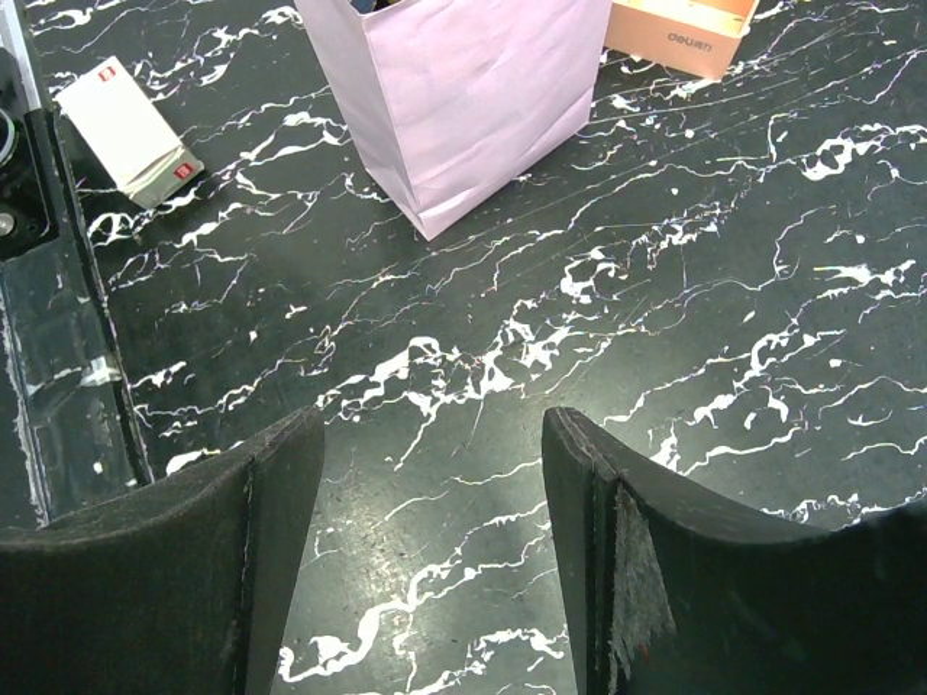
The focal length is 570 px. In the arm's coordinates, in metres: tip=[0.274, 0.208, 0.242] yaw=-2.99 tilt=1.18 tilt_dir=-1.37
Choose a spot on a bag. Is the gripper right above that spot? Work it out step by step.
Bag: pixel (455, 93)
Where the gripper would land: (481, 483)
Offset right in the picture ≈ -0.002 m
Offset up in the picture ≈ 0.172 m
Picture right, in the arm's axes = (cos(yaw), sin(yaw)) = (cos(-2.99), sin(-2.99)) = (-0.989, -0.151)
Picture up, in the arm's axes = (-sin(yaw), cos(yaw)) = (0.151, -0.989)
Move = offset right × picture right + offset up × picture up = -0.002 × (-0.989, -0.151) + 0.172 × (0.151, -0.989) = (0.028, -0.170) m
Goal = tip + move = (0.274, 0.208) + (0.028, -0.170) = (0.302, 0.038) m
Length of the move = √(0.028² + (-0.170)²) = 0.172 m
Lined up (within 0.02 m)? 0.172 ≥ 0.02, so no
